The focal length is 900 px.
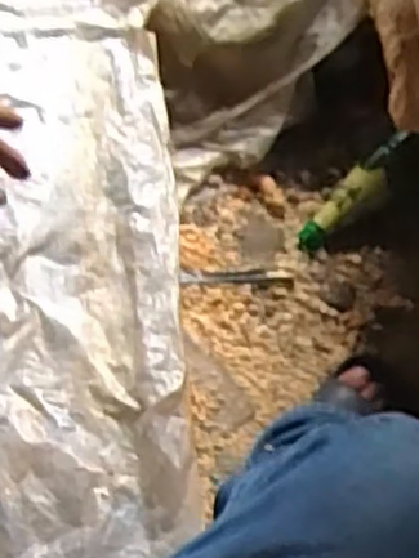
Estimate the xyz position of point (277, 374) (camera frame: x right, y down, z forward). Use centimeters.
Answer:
(7.6, 10.6, 101.0)

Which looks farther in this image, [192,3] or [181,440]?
[192,3]

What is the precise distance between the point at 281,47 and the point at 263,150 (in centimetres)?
11.9

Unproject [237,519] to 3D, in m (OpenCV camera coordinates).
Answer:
(0.015, 0.125, 0.462)

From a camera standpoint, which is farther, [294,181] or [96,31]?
[294,181]

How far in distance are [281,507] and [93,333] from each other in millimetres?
362

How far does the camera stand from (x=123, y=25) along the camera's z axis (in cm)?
92.8

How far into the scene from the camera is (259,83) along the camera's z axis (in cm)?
110.7

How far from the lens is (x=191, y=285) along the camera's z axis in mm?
1057

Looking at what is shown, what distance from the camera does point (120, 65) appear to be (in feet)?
2.974

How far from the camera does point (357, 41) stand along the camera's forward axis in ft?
3.684

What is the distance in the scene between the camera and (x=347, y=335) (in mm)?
1041

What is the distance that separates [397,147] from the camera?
1095 millimetres

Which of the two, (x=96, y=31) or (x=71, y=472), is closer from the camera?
(x=71, y=472)

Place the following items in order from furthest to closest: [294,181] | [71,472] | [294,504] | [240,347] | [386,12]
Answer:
1. [294,181]
2. [240,347]
3. [386,12]
4. [71,472]
5. [294,504]

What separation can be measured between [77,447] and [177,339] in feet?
0.410

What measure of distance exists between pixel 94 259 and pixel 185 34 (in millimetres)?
400

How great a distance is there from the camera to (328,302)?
3.502ft

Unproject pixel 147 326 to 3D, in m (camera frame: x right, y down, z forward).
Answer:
(-0.053, 0.041, 0.769)

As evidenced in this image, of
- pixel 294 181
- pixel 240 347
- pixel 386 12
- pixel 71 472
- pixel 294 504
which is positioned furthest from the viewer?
pixel 294 181

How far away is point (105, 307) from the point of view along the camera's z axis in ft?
2.579

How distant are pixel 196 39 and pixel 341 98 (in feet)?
0.618

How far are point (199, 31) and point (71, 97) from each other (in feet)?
0.858
